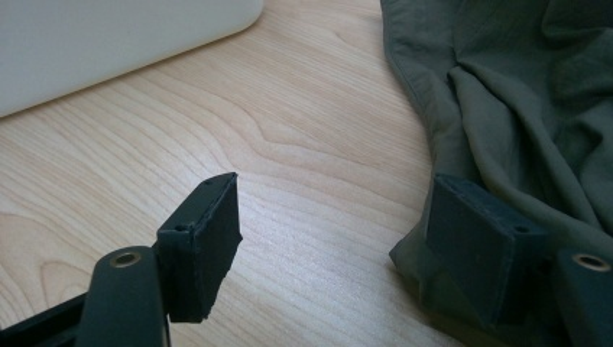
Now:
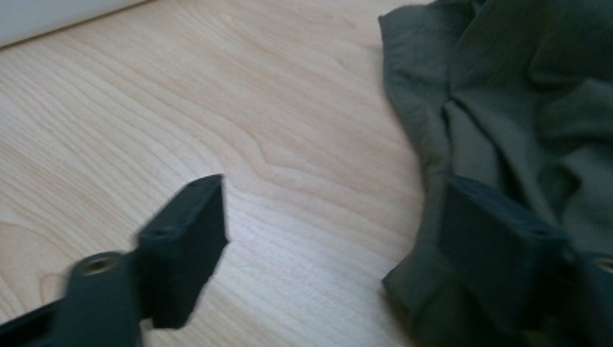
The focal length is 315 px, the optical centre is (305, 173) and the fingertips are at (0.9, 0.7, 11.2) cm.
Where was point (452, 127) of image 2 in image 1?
[459, 92]
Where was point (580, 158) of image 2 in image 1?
[600, 114]
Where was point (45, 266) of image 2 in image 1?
[45, 254]
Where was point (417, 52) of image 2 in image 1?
[418, 18]
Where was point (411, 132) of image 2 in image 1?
[415, 100]
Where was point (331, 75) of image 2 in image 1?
[329, 49]
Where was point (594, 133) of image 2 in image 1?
out of view
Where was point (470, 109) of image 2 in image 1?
[478, 73]
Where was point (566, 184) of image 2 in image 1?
[585, 141]
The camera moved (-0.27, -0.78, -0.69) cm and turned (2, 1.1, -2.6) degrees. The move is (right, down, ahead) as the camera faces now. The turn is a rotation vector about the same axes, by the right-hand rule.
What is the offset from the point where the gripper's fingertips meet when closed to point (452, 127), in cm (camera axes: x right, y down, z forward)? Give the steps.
In image 1: (459, 92)
Lens distortion: small
Corrected for the turn = (459, 92) rotated by (-2, -1.1, 2.6) degrees = (454, 111)
Parallax in y = 111 - 127 = -16 px
Pixels from centre = 111 - 173 = -62 px
Depth = (focal length * move down - pixels from centre * move ahead) / parallax = (315 * (-0.78) - (-62) * (-0.69)) / (-16) = (-245.7 - 42.78) / (-16) = -288.48 / (-16) = 18.0 cm
Right of the camera = (x - centre x) * depth / focal length = (452 - 305) * 18.0 / 315 = 8.4 cm
Down from the camera = (y - centre y) * depth / focal length = (127 - 173) * 18.0 / 315 = -2.6 cm
Offset = (right, down, depth) - fingertips = (8.4, -2.6, 18.0) - (0.9, 0.7, 11.2) = (7.5, -3.3, 6.8) cm
Between the fingers? no
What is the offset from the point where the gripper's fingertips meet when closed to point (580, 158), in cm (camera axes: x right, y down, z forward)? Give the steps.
In image 1: (600, 114)
Lens distortion: small
Corrected for the turn = (600, 114) rotated by (-2, -1.1, 2.6) degrees = (589, 139)
Parallax in y = 139 - 158 = -19 px
Pixels from centre = 139 - 173 = -34 px
Depth = (focal length * move down - pixels from centre * move ahead) / parallax = (315 * (-0.78) - (-34) * (-0.69)) / (-19) = (-245.7 - 23.46) / (-19) = -269.16 / (-19) = 14.2 cm
Right of the camera = (x - centre x) * depth / focal length = (580 - 305) * 14.2 / 315 = 12.4 cm
Down from the camera = (y - centre y) * depth / focal length = (158 - 173) * 14.2 / 315 = -0.7 cm
Offset = (right, down, depth) - fingertips = (12.4, -0.7, 14.2) - (0.9, 0.7, 11.2) = (11.5, -1.4, 3.0) cm
Between the fingers? no
